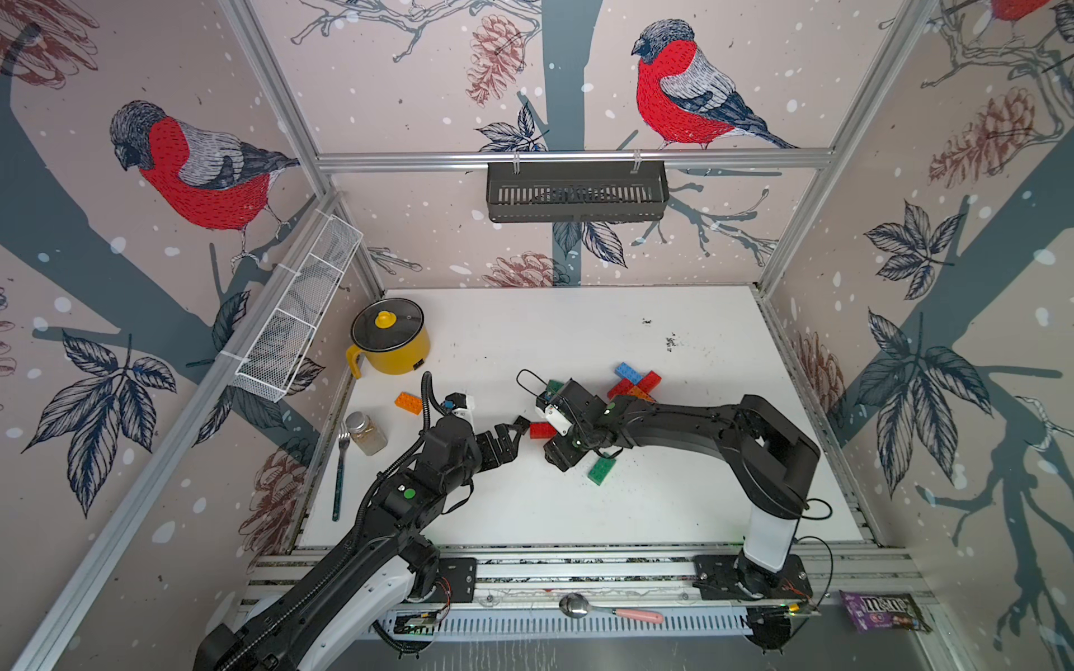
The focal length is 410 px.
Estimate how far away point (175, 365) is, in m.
0.626
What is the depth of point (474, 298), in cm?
123.0
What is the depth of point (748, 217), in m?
1.090
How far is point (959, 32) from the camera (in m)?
0.650
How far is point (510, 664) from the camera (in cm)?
67.2
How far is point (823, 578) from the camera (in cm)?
75.9
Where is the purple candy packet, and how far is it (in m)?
(866, 612), 0.697 m
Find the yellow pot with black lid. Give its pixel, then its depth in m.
(391, 335), 0.981 m
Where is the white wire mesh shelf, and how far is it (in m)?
(302, 296), 0.902 m
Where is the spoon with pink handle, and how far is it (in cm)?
(574, 605), 73.4 cm
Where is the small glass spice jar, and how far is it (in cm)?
(362, 428), 83.7 cm
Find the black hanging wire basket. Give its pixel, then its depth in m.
(549, 191), 1.078 m
